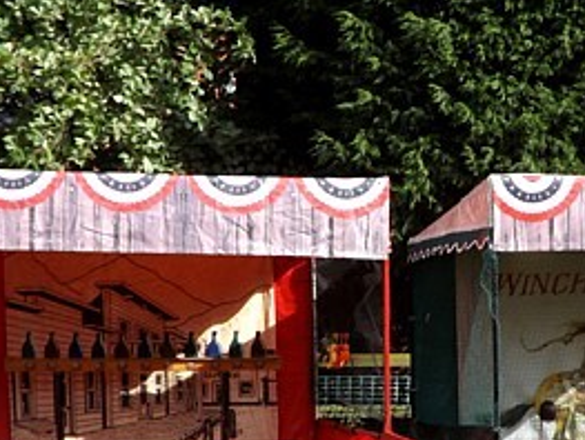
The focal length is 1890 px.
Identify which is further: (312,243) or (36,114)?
(36,114)

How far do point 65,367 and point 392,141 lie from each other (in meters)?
4.68

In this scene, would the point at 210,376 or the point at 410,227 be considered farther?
the point at 410,227

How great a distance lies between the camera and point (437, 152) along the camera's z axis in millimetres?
18099

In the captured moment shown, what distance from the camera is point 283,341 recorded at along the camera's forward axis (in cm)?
1570

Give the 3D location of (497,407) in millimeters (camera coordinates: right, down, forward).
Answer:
(1462, 1345, 13467)

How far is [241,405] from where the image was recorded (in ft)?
50.9

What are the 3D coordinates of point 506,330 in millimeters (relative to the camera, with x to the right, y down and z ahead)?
(1717, 885, 15173)

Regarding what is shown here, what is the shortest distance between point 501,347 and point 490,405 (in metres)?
0.51

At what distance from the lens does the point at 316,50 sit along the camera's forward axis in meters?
18.9

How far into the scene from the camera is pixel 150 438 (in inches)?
598

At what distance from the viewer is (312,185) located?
12.8 meters

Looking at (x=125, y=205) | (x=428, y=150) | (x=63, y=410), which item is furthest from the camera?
(x=428, y=150)

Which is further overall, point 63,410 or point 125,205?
point 63,410

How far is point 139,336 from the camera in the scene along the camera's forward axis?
1540 cm

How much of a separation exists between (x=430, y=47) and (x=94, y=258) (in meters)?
4.48

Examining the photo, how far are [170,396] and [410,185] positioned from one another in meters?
3.78

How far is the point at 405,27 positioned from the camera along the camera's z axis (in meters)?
18.2

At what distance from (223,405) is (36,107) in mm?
3644

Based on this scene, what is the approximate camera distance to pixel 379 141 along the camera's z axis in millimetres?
18371

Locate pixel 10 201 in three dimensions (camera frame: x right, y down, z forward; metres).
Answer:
(-1.84, -0.12, 12.62)

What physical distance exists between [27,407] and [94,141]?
343 centimetres

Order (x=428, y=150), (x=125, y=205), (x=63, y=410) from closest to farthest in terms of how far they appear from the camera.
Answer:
(x=125, y=205) < (x=63, y=410) < (x=428, y=150)
